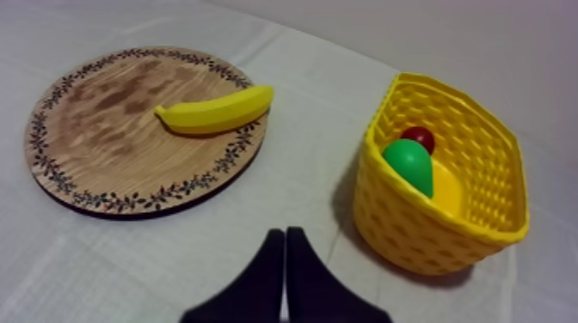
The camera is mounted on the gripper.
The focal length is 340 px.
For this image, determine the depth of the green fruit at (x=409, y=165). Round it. 34 centimeters
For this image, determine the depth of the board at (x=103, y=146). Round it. 32 centimeters
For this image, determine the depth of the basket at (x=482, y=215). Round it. 34 centimeters
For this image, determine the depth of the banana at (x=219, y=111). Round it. 34 centimeters
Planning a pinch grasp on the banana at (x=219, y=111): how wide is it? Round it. 4 centimeters
